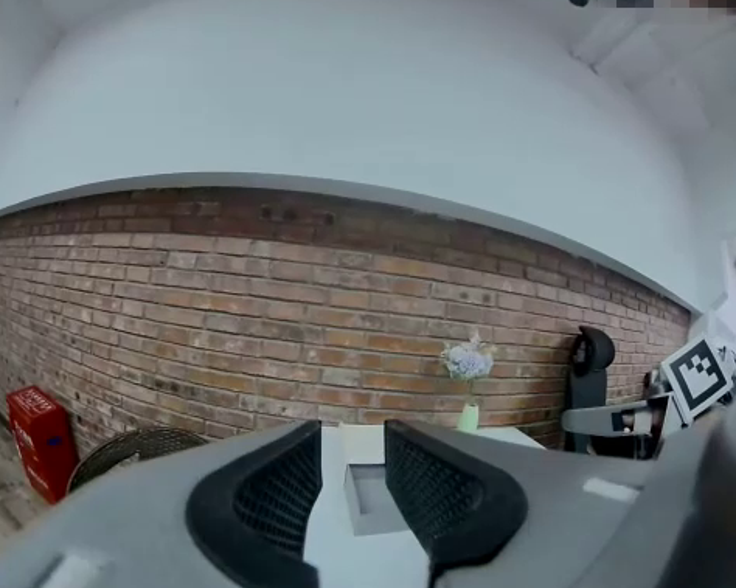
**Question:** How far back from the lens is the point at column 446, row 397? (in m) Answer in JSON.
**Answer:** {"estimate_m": 0.705}

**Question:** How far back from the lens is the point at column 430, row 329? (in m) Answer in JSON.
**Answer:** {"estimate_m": 0.712}

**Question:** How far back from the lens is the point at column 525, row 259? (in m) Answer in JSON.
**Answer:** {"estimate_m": 0.779}

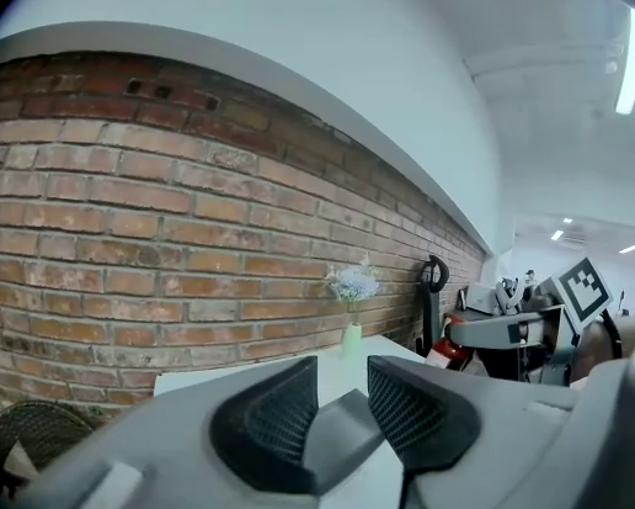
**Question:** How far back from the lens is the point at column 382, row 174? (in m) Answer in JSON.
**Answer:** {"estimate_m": 0.657}

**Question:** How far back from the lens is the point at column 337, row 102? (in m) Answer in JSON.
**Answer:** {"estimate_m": 0.368}

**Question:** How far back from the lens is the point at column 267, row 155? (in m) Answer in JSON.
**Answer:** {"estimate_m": 0.437}

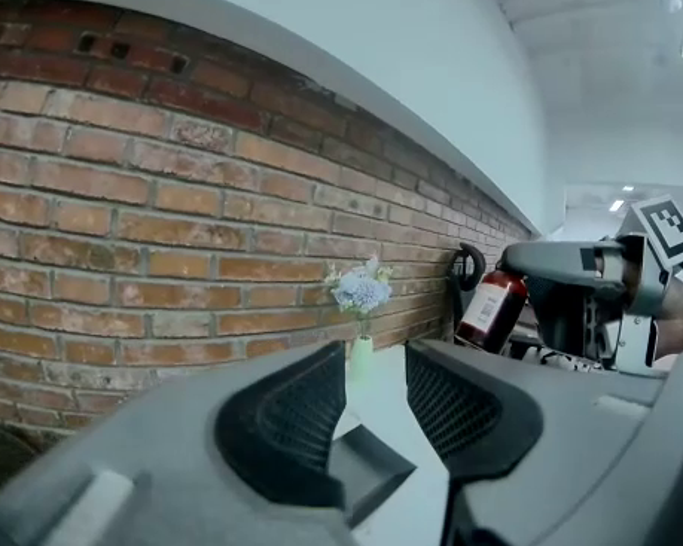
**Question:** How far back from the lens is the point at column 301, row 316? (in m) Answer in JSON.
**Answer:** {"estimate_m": 0.546}

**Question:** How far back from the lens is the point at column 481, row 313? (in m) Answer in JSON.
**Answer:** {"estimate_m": 0.174}

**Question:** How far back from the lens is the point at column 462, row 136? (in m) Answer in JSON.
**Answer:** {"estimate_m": 0.538}

